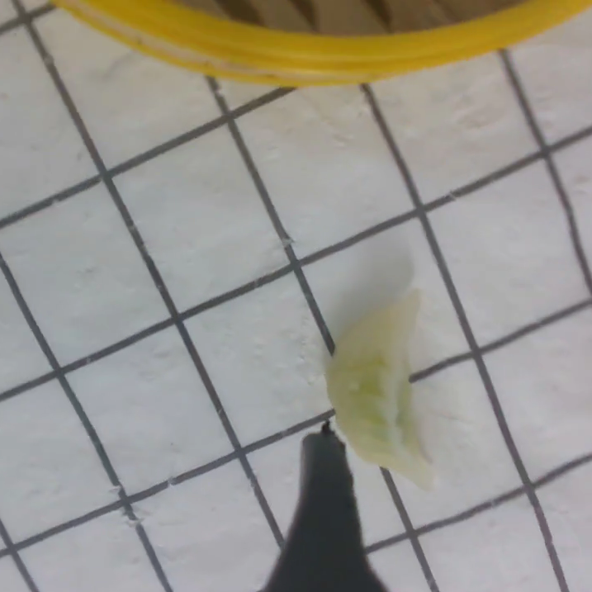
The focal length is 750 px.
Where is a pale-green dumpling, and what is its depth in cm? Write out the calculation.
Position in the image: (370, 389)
Endpoints: (329, 396), (410, 390)
Size in pixels = sqrt((410 - 329)**2 + (396 - 390)**2) = 81 px
True size ~ 2.5 cm
Distance from the camera = focal length * true size / size in pixels = 750 * 2.5 / 81 = 23.1 cm
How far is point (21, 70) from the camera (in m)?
0.215
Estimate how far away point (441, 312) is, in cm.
23.2
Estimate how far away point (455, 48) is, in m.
0.157
